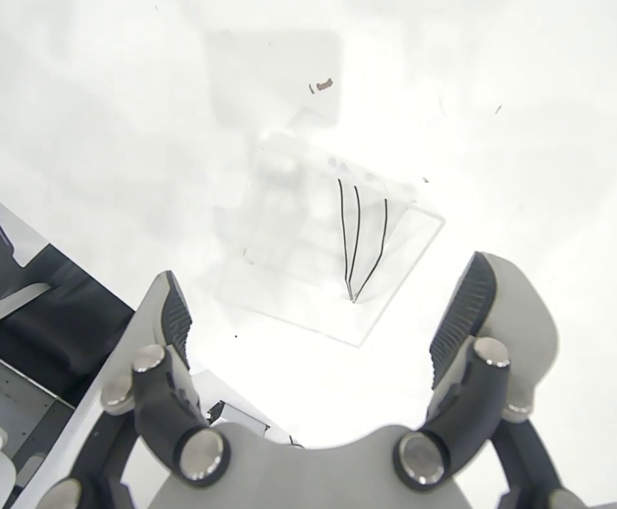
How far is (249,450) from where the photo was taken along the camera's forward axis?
61 millimetres

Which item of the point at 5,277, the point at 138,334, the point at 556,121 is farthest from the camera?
the point at 5,277

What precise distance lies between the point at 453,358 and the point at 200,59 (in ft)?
0.565

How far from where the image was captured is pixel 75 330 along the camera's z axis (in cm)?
59.9

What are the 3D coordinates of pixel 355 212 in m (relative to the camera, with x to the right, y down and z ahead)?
(0.029, -0.026, 0.176)

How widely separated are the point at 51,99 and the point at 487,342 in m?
0.233

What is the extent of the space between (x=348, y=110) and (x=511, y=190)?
0.341 ft

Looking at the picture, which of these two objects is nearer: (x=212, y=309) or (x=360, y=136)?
(x=360, y=136)

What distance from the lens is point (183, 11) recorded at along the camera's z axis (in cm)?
13.6

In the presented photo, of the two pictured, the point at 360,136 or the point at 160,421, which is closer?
the point at 160,421

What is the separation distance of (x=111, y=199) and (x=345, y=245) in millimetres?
153

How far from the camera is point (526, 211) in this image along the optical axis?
0.550 feet

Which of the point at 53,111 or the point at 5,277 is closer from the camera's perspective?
the point at 53,111

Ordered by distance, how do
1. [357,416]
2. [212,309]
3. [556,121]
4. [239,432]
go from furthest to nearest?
1. [357,416]
2. [212,309]
3. [556,121]
4. [239,432]

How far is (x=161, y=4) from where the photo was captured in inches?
5.35

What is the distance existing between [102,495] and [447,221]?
18.6 cm

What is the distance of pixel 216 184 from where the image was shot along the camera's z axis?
17.5 cm

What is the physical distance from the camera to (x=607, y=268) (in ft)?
0.591

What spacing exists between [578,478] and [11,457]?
0.772 metres

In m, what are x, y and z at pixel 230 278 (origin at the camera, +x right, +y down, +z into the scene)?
(-0.056, 0.017, 0.208)

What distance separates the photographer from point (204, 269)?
0.677 ft

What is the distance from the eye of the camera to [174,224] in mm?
191

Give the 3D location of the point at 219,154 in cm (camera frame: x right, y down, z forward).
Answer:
(-5.1, -5.8, 16.7)
